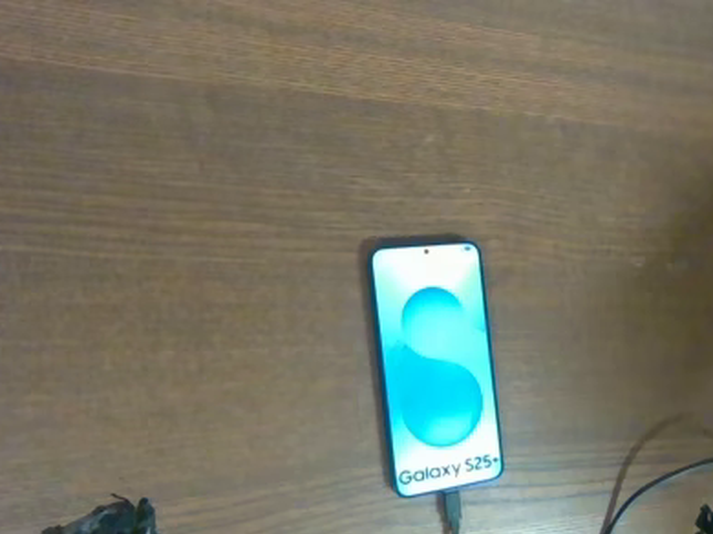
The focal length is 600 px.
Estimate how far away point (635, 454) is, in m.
0.445
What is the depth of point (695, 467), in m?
0.465
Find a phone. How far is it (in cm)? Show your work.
Pixel: (443, 430)
Edge pixels: (423, 246), (448, 489)
Size in pixels = √((448 - 423)² + (489 - 246)²) = 244 px
Physical size ≈ 15.7 cm
Distance = focal length · physical size / size in pixels = 600 · 15.7 / 244 = 38.6 cm
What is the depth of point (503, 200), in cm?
41.4
